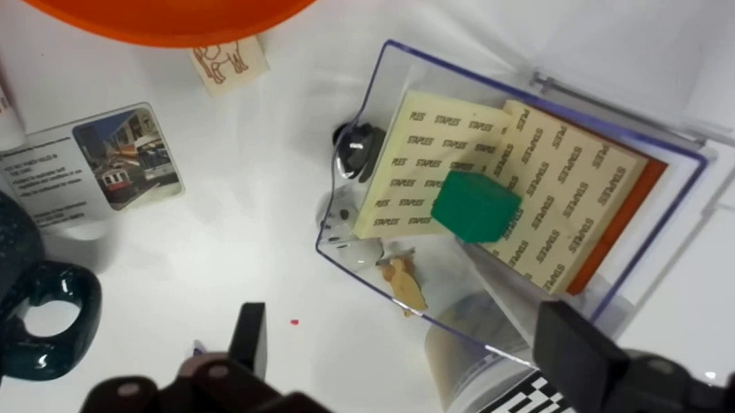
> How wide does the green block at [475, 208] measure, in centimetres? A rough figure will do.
~4 centimetres
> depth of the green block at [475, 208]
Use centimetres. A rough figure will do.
~27 centimetres
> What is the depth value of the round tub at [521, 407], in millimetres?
~325 millimetres
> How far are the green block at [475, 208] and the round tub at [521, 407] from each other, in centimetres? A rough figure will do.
~14 centimetres
